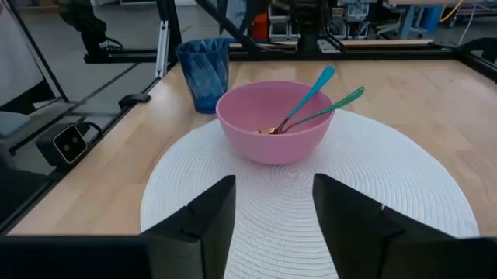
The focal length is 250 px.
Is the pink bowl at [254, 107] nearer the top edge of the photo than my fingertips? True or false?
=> True.
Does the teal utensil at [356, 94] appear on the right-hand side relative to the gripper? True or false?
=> true
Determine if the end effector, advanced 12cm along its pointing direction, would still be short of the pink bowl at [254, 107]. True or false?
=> true
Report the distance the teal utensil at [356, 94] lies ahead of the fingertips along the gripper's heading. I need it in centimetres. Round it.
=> Looks like 19cm.
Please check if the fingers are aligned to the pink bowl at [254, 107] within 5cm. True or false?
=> true
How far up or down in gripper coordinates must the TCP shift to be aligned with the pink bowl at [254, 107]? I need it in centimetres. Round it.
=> It's 3cm down in the gripper's frame.
